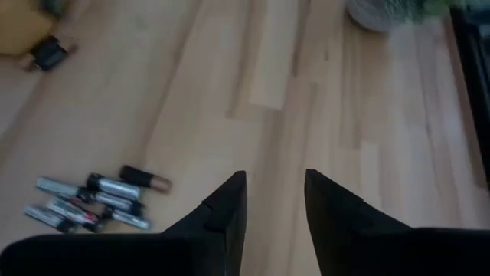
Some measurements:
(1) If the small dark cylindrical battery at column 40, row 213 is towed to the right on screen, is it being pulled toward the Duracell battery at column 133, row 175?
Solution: yes
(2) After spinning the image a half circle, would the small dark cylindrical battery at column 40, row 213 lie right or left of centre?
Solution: right
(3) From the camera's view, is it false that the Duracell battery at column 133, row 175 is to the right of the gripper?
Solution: yes
